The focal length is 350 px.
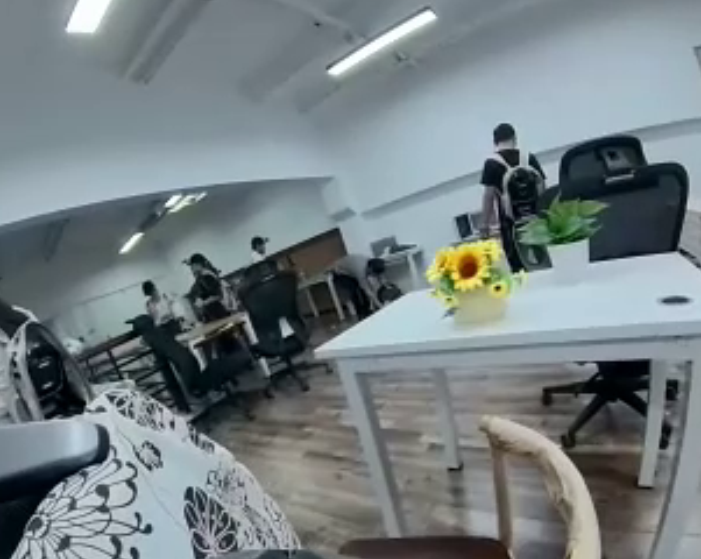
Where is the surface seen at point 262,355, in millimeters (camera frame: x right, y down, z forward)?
(-756, 634, 2912)

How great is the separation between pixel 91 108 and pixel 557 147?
4.850 meters

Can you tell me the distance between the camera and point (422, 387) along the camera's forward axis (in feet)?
7.490

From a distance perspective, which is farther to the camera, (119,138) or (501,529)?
(119,138)

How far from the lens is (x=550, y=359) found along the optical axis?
24.60 inches

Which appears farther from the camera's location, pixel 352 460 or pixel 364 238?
pixel 364 238

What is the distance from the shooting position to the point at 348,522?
116.9 cm

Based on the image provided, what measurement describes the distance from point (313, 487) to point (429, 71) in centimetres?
497.2

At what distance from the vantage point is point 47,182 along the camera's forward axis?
2332 millimetres

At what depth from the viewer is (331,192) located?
5.713 meters

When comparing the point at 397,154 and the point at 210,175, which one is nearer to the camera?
the point at 210,175

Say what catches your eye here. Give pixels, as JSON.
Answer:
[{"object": "printed fabric", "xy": [138, 494]}]

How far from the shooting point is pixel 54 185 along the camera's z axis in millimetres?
2377

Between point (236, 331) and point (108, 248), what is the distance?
371.2 centimetres

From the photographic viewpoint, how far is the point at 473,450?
145.2cm

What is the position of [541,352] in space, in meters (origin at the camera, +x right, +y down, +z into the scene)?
(0.359, 0.121, 0.626)

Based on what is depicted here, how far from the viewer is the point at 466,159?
182.53 inches

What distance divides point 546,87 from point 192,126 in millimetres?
3946
